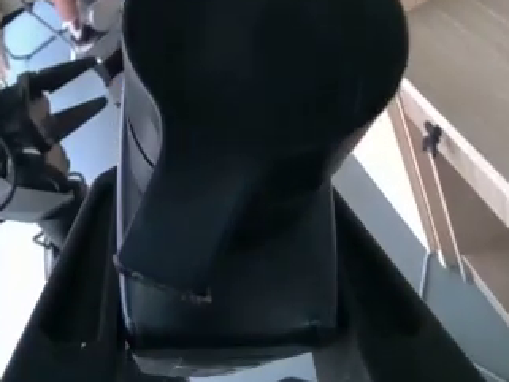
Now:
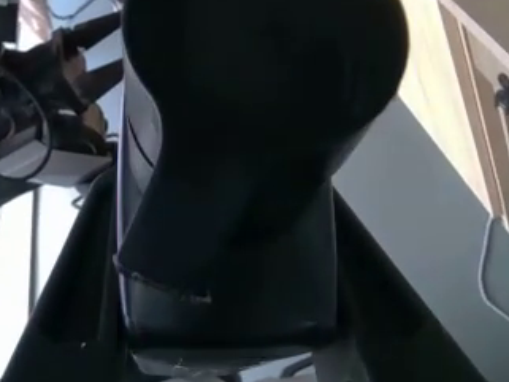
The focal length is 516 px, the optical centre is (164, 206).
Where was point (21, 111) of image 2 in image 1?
out of view
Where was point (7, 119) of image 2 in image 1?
out of view
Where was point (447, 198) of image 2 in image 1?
[388, 235]
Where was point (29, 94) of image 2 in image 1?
out of view
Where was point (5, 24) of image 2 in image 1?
out of view
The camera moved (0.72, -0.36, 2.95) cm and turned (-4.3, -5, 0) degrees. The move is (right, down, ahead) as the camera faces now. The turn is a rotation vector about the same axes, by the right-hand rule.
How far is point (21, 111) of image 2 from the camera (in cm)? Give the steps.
In image 1: out of view, so can't triangulate
Depth by eye ≈ 57.0 cm
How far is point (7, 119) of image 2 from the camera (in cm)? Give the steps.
In image 1: out of view, so can't triangulate
Depth by eye ≈ 56.8 cm
